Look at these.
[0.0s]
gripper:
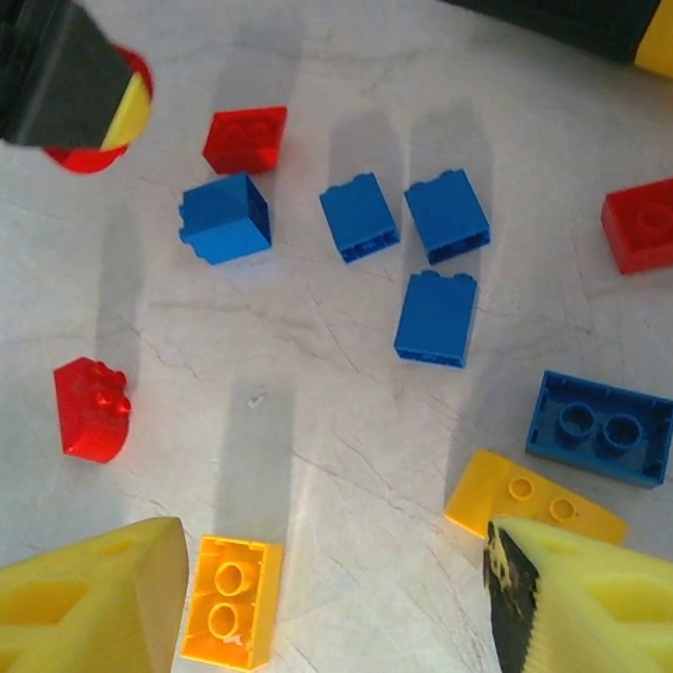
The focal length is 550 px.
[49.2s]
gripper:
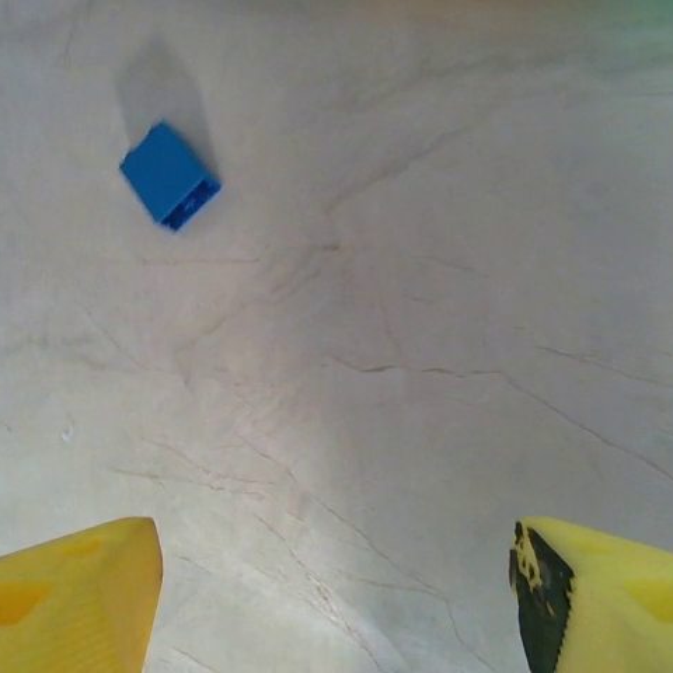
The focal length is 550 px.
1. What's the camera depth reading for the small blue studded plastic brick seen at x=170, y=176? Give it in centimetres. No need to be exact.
24 cm
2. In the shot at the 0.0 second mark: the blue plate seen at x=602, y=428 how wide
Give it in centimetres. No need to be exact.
3 cm
